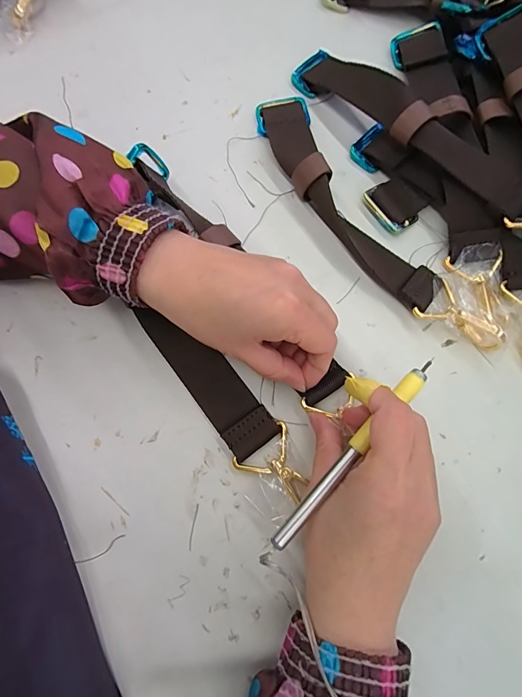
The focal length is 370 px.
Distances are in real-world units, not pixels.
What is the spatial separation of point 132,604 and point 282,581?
3.57 inches

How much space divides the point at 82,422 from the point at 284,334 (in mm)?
154

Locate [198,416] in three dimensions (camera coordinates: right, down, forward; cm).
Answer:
(-4.3, 4.7, 25.4)

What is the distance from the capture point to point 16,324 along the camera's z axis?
0.881 ft

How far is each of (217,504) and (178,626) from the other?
0.070 metres

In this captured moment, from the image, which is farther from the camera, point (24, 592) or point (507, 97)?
point (507, 97)

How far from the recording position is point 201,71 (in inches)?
13.19

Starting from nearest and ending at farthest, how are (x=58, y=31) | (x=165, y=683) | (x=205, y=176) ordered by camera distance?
(x=165, y=683), (x=205, y=176), (x=58, y=31)

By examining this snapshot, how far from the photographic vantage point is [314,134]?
31.7 cm

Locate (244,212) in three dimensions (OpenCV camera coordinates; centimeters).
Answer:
(-1.3, -11.0, 29.8)

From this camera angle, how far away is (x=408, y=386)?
0.211 m

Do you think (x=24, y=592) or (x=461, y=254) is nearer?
(x=24, y=592)

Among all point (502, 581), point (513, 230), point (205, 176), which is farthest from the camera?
point (205, 176)

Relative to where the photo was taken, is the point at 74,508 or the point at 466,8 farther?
the point at 466,8

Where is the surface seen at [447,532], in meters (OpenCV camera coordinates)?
(0.121, 0.119, 0.238)

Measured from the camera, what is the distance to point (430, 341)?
0.892 ft

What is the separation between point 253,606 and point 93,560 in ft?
0.333

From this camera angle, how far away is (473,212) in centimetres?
28.1

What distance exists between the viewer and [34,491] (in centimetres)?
21.4

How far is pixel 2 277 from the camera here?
26.8 centimetres

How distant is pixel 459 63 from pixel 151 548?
0.450 m

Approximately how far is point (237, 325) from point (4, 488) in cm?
15.4

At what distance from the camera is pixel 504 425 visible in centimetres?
25.8
